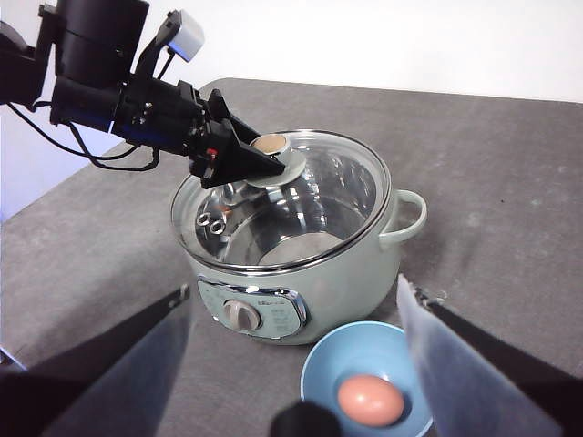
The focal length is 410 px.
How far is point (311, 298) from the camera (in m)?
0.379
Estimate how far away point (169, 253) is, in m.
0.605
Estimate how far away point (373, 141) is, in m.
0.718
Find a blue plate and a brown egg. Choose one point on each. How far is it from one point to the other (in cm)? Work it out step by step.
Blue plate: at (319, 373), depth ≈ 38.7 cm
Brown egg: at (369, 399), depth ≈ 36.0 cm
Offset across the image ≈ 4.4 cm
Depth offset = 38.7 − 36.0 = 2.7 cm
Total distance = √(offset across the image² + depth offset²) = √(4.4² + 2.7²) = 5.2 cm
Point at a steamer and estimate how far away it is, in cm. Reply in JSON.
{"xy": [364, 264], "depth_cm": 38.9}
